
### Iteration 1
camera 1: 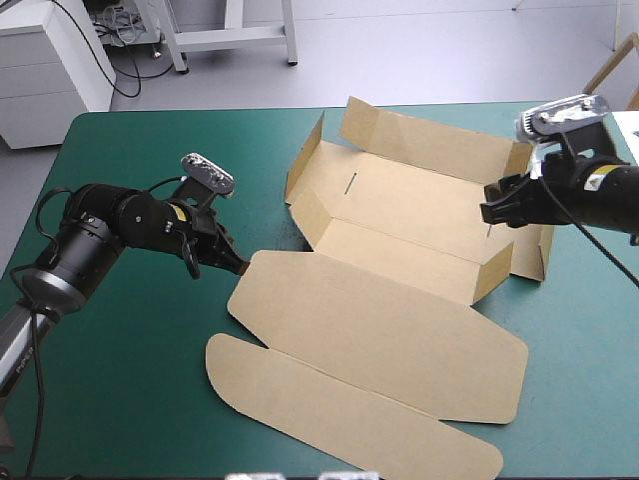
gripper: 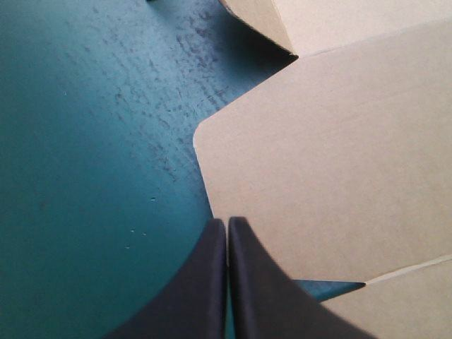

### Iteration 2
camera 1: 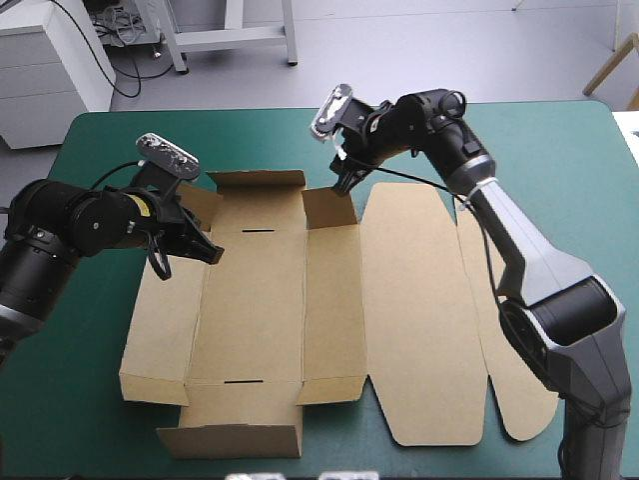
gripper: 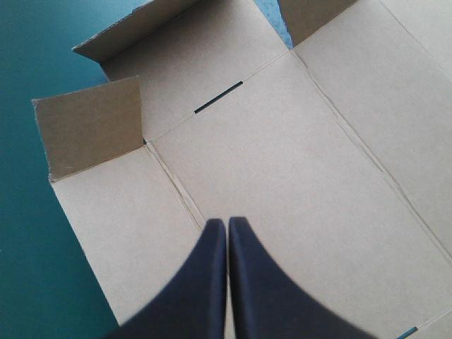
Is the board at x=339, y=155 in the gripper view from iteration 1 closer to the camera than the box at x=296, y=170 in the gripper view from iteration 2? Yes.
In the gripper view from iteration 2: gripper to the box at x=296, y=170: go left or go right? Right.
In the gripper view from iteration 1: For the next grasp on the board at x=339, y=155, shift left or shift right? Right.
